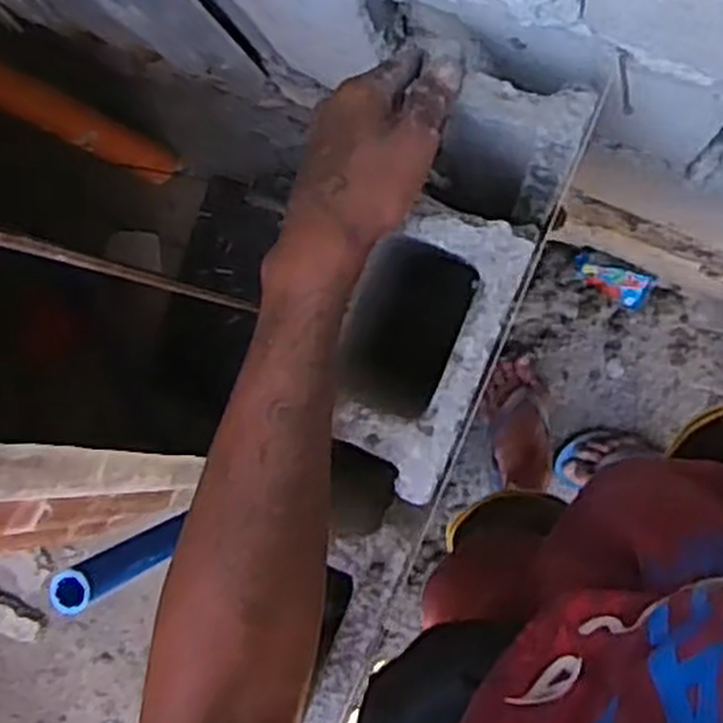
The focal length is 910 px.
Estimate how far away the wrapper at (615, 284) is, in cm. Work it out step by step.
Endpoints: (574, 261), (649, 297)
Actual span ≈ 11.6 cm
Apparent span = √((649 − 574)² + (297 − 261)²) = 83 px
Depth = focal length × actual span / apparent span = 910 × 11.6 / 83 = 127.2 cm
